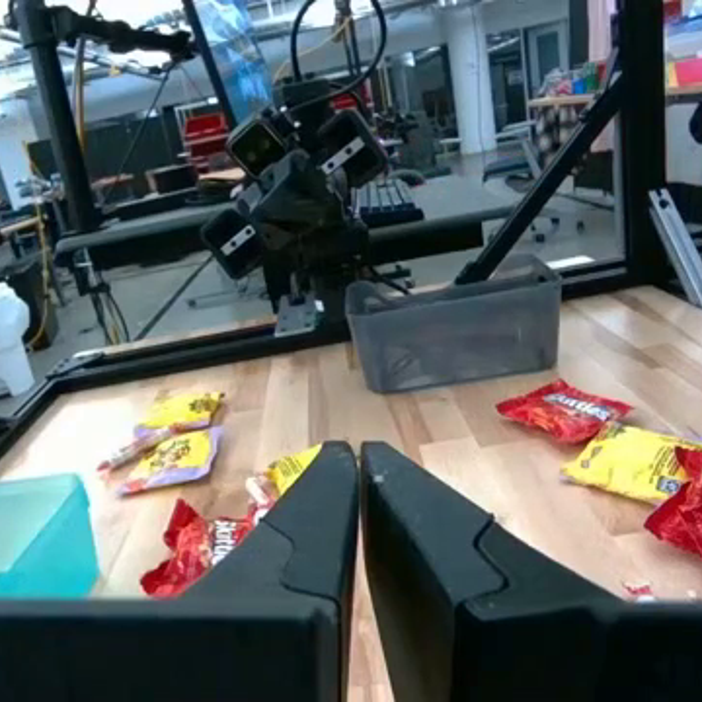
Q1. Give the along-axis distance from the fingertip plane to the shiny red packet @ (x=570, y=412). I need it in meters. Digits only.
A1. 0.337

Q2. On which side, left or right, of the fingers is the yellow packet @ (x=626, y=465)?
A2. right

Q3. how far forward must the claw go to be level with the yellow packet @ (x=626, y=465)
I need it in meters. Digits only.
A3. 0.248

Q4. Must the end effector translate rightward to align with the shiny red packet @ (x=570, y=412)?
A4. yep

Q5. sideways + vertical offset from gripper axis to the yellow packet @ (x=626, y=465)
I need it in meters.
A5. 0.191 to the right; 0.141 down

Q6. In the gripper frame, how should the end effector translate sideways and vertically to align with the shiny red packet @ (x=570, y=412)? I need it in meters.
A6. 0.192 to the right; 0.146 down

